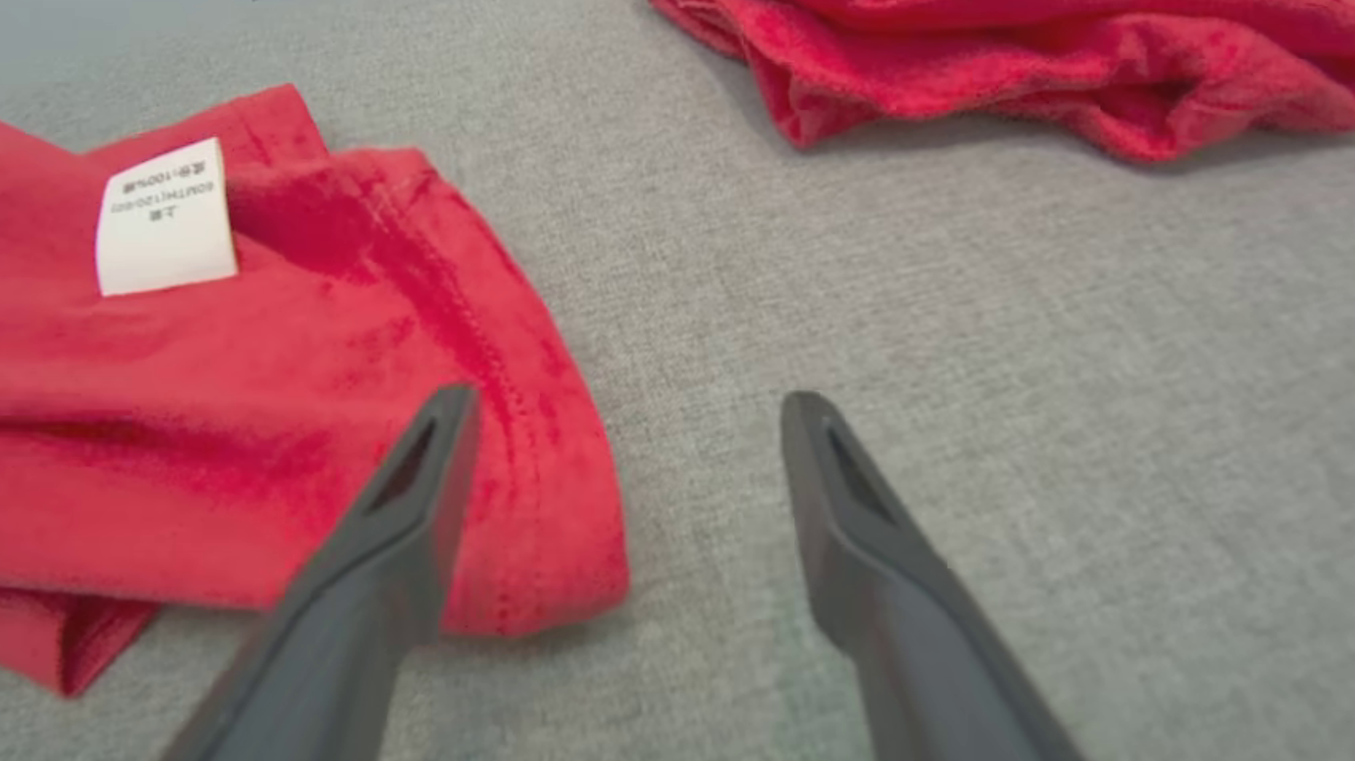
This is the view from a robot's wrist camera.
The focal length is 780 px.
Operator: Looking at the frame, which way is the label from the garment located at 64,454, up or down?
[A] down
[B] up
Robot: [B] up
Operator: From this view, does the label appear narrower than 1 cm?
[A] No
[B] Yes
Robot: [A] No
